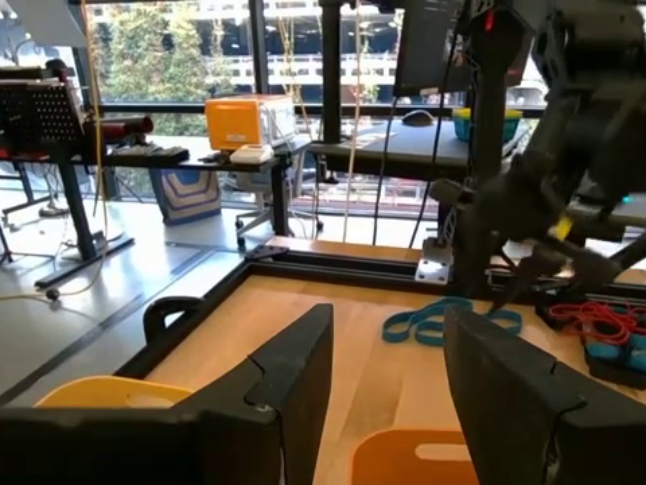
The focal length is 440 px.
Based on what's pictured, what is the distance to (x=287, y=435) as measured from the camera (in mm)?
62

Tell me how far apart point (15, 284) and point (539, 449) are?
125.97 inches

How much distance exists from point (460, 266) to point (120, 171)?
363.2cm

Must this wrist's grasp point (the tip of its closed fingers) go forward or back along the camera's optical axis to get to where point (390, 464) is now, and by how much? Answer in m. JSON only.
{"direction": "forward", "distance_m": 0.218}

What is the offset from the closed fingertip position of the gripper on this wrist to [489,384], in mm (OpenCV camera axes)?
(12, 5, -32)

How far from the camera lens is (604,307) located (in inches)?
21.74

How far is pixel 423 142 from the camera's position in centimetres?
110.0

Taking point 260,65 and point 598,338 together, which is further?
point 260,65

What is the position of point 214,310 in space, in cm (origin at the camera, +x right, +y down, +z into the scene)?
(-15.6, 9.9, 64.5)

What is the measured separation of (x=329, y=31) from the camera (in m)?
1.037

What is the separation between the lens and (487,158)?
23.17 inches

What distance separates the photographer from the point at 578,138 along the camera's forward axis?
31.6 centimetres

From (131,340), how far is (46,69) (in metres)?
1.293

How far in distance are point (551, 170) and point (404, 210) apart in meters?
2.557

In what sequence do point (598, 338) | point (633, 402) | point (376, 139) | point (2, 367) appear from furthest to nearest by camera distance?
point (2, 367)
point (376, 139)
point (598, 338)
point (633, 402)

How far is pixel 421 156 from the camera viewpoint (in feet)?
3.144

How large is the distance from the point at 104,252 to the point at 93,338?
0.991 meters

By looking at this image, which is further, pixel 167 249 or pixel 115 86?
pixel 115 86

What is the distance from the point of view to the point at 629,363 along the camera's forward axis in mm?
470

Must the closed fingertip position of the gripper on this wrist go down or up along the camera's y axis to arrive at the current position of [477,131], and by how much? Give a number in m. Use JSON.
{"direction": "up", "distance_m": 0.172}

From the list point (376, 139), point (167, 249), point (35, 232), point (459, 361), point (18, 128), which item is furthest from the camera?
point (35, 232)

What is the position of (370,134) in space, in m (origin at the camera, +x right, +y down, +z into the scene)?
(0.130, -0.290, 1.165)

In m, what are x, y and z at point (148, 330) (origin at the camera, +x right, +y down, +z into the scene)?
(-0.231, 0.117, 0.594)

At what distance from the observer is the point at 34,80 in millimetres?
2079

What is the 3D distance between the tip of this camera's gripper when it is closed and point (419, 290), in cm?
57.7

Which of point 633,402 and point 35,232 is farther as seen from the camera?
point 35,232

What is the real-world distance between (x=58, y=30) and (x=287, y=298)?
119.33 inches
